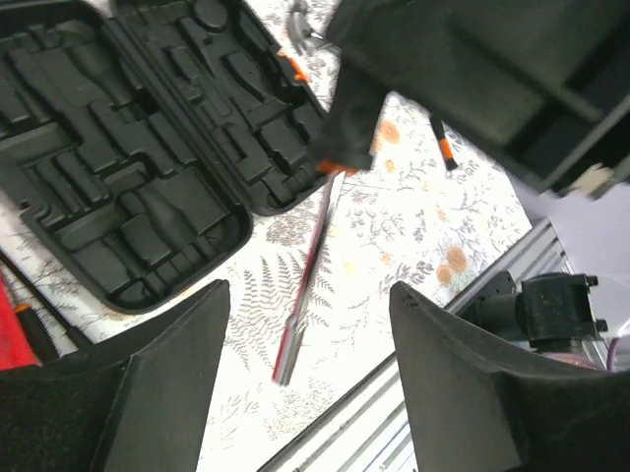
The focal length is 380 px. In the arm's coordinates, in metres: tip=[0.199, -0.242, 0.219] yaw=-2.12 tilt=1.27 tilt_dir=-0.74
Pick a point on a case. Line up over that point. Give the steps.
Case: pixel (158, 122)
Spot straight below the gripper: (177, 333)
Gap right in the picture ≈ -0.043 m
Gap up in the picture ≈ 0.174 m
Picture right, in the arm's axes = (cos(yaw), sin(yaw)) = (cos(-2.12), sin(-2.12)) = (-0.522, -0.853)
Picture up, in the arm's axes = (-sin(yaw), cos(yaw)) = (0.853, -0.522)
Move = gap right × picture right + gap up × picture up = -0.043 × (-0.522, -0.853) + 0.174 × (0.853, -0.522) = (0.171, -0.054) m
Goal = tip + move = (0.199, -0.242) + (0.171, -0.054) = (0.370, -0.296) m
Length of the move = √(0.171² + (-0.054)²) = 0.179 m
Lined up to begin with (within 0.02 m)? 0.179 ≥ 0.02, so no
